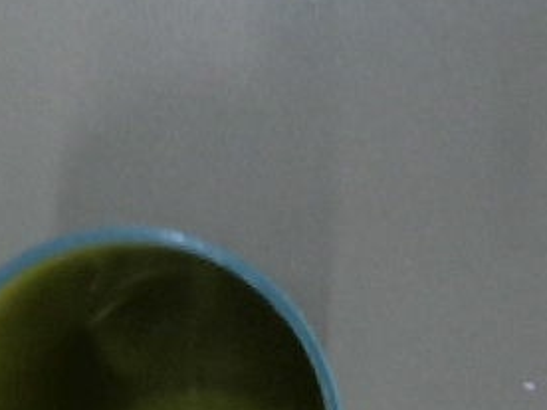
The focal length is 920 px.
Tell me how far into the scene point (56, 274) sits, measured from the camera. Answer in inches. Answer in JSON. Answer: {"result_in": 7.9}
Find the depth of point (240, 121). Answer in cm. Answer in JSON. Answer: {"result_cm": 27.1}
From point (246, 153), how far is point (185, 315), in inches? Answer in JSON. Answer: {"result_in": 2.0}
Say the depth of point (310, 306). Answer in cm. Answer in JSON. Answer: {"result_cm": 26.6}
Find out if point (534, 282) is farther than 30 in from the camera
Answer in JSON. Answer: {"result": false}
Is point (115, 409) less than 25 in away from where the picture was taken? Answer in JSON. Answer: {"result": true}
